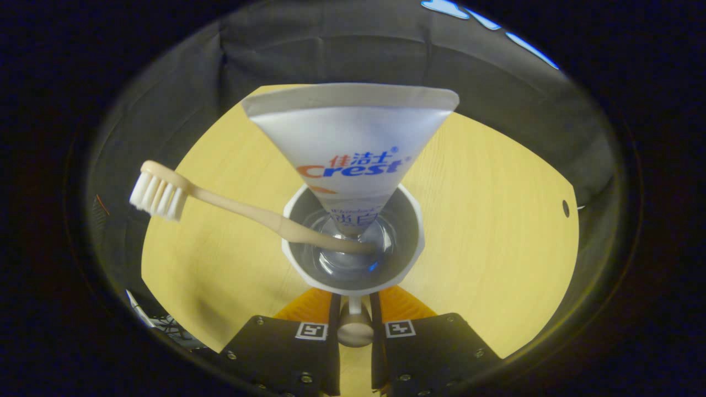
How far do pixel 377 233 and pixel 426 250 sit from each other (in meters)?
0.093

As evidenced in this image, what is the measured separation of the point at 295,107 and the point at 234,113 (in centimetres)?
47.5

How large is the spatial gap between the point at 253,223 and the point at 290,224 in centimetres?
16.1

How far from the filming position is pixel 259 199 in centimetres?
22.3

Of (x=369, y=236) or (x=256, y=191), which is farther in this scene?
(x=256, y=191)

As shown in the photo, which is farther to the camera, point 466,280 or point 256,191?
point 256,191

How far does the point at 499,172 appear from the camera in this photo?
0.243 m

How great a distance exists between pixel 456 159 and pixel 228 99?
90.7 centimetres

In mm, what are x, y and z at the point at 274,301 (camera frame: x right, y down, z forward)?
(-97, 137, 170)

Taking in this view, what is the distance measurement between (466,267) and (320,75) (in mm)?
702

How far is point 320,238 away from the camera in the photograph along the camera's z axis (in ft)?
0.334

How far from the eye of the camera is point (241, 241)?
199mm

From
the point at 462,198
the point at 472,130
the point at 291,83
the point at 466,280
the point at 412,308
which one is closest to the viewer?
the point at 412,308

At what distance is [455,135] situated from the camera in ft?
0.921

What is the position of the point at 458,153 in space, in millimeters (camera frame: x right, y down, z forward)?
(183, -99, 260)

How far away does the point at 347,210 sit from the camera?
74 millimetres

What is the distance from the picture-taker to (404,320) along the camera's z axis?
0.067 metres

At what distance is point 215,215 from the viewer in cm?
21.4

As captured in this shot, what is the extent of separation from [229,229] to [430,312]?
25.9 cm

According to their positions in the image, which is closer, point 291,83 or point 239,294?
point 239,294

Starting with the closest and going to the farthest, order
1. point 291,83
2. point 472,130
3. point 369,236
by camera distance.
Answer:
point 369,236, point 472,130, point 291,83

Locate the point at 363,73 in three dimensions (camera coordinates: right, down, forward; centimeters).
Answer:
(2.8, -43.1, 38.3)

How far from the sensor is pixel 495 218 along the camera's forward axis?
20.9cm
